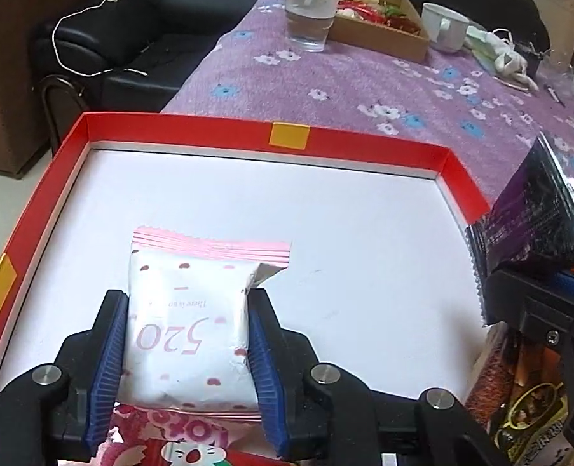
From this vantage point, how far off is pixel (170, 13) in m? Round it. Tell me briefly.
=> Pixel (170, 13) is at a depth of 1.32m.
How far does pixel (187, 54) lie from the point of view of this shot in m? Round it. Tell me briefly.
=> Looking through the camera, pixel (187, 54) is about 1.20m away.
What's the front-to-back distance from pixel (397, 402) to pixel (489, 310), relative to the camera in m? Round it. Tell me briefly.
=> From the viewpoint, pixel (489, 310) is farther than pixel (397, 402) by approximately 0.05m.
